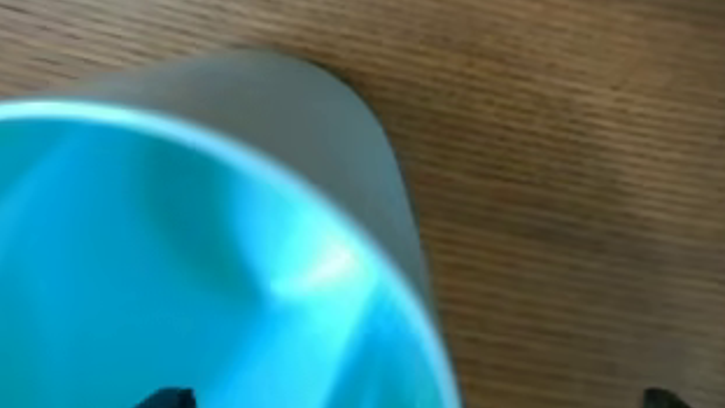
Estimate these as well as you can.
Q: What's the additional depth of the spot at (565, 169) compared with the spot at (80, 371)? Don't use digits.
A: Three centimetres
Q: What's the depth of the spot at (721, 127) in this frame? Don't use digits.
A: Fifteen centimetres
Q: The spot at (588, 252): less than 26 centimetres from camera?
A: Yes
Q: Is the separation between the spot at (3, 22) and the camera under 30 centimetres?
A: Yes
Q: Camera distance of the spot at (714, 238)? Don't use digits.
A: Sixteen centimetres
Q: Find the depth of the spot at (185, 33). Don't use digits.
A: Fifteen centimetres
